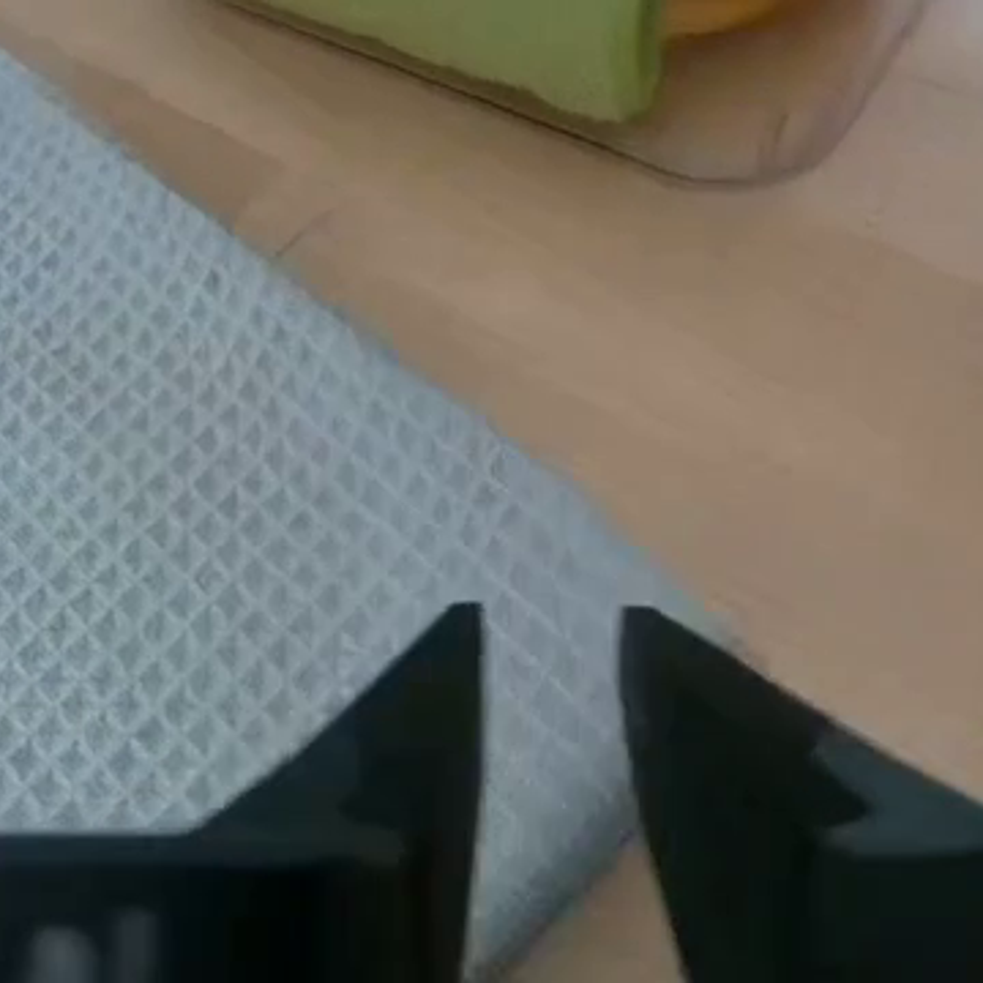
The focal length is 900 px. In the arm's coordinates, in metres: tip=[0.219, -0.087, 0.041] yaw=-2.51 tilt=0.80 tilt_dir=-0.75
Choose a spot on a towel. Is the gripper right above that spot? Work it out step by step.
Towel: pixel (569, 50)
Spot straight below the gripper: (604, 721)
Error right in the image ≈ 0.002 m
Error up in the image ≈ 0.133 m
Image right, in the arm's axes = (cos(yaw), sin(yaw)) = (cos(-2.51), sin(-2.51)) = (-0.807, -0.590)
Image up, in the arm's axes = (-sin(yaw), cos(yaw)) = (0.590, -0.807)
Move = error right × image right + error up × image up = 0.002 × (-0.807, -0.590) + 0.133 × (0.590, -0.807) = (0.077, -0.109) m
Goal = tip + move = (0.219, -0.087) + (0.077, -0.109) = (0.296, -0.196) m
Distance to move = √(0.077² + (-0.109)²) = 0.133 m
Lined up (within 0.02 m)? 0.133 ≥ 0.02, so no
